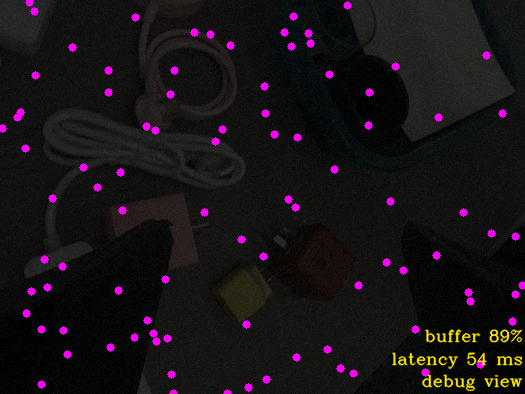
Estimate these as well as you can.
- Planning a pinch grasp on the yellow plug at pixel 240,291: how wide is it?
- About 47 millimeters.
